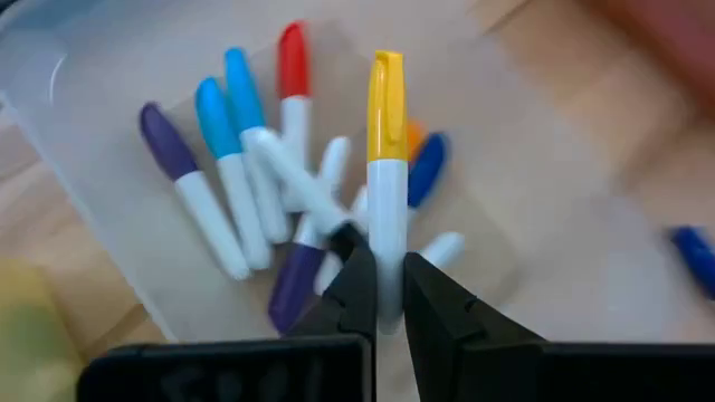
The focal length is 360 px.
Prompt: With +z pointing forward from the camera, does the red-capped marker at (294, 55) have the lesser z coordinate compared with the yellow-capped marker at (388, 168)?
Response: No.

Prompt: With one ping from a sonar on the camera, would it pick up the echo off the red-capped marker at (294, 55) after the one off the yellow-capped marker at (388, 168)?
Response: Yes.

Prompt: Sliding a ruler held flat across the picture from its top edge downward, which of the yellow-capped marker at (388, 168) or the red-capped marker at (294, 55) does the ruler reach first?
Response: The red-capped marker.

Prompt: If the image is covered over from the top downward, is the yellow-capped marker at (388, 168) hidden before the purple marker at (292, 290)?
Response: Yes.

